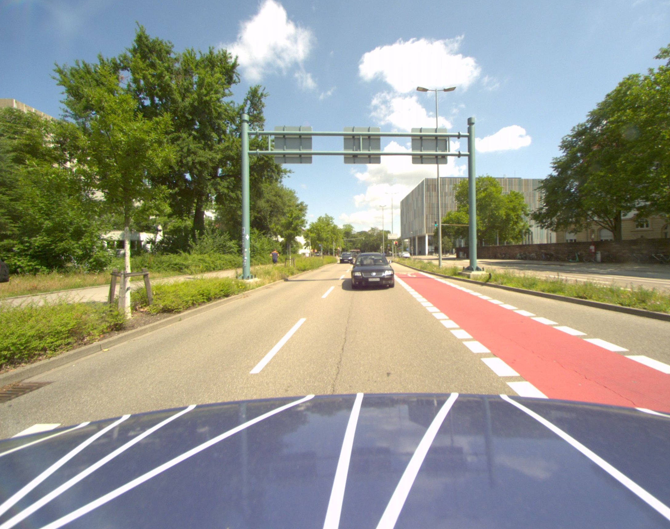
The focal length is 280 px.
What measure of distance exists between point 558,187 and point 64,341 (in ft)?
116

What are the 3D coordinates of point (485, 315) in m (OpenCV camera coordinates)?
(3.75, 1.26, 6.63)

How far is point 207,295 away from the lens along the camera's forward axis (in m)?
8.88

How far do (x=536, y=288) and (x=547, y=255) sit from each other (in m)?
31.2

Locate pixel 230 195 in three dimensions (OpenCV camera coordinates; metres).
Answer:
(-8.15, -5.51, 22.90)

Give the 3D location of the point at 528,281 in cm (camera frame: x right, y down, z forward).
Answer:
(710, 64, 964)

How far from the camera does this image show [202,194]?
2341 centimetres

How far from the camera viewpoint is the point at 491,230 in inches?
2250

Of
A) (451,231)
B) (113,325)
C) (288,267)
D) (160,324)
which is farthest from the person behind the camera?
(451,231)

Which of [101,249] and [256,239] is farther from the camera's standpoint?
[256,239]

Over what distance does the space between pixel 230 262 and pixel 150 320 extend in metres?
17.0

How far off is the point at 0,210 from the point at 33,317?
12.8 m

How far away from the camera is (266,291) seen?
12790mm

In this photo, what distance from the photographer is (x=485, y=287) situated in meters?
10.3

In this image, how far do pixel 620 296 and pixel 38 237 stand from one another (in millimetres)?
22061

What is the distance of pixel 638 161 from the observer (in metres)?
19.5

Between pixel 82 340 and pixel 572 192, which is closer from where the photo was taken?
pixel 82 340

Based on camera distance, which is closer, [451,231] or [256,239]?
[256,239]

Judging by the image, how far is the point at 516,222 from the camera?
154ft

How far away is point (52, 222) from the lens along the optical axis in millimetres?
13394

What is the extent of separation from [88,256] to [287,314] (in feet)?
42.2

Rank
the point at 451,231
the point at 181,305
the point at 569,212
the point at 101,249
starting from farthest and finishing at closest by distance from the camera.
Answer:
the point at 451,231
the point at 569,212
the point at 101,249
the point at 181,305

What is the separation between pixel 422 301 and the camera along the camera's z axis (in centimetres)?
872
